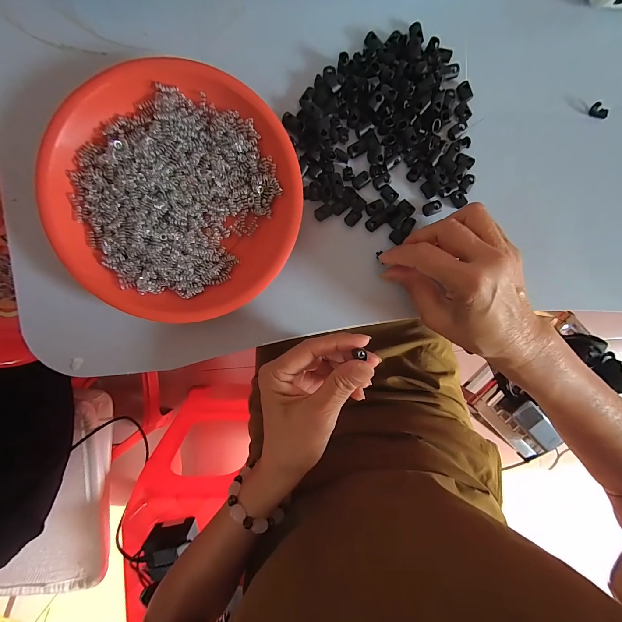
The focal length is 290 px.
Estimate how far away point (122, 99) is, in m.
0.224
